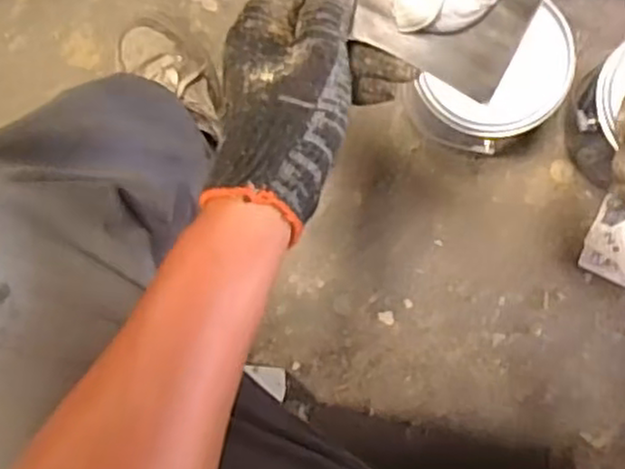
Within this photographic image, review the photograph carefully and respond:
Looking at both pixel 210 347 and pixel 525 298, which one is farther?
pixel 525 298

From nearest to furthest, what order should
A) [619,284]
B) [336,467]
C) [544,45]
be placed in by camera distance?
[336,467] < [544,45] < [619,284]

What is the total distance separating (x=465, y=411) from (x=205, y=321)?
0.515 metres

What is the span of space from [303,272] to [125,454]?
499 mm

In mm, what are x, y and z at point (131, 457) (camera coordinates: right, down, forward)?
(-74, 90, 311)

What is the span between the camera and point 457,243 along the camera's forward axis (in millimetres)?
783

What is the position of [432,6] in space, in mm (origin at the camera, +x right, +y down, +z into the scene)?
(62, -117, 356)

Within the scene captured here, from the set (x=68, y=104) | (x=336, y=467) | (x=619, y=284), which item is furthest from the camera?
(x=619, y=284)

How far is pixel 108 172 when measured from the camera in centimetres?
48.9

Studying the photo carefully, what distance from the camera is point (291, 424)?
40.5cm

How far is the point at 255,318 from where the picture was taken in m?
0.347

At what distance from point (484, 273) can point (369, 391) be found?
17.5 cm

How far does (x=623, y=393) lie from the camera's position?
2.491 feet

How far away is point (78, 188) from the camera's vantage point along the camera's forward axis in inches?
15.40

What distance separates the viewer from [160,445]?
1.040 feet

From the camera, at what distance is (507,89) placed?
64.7 cm

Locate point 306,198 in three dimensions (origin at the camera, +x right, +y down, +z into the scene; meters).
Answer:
(-0.003, -0.018, 0.343)

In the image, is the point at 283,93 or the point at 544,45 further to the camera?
the point at 544,45

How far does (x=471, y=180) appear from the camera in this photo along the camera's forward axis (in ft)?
2.543

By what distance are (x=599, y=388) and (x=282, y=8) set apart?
0.584 m

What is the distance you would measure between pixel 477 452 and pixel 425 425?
5.8cm

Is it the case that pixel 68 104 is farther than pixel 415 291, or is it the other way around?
pixel 415 291

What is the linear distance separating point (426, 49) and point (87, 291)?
0.216 meters
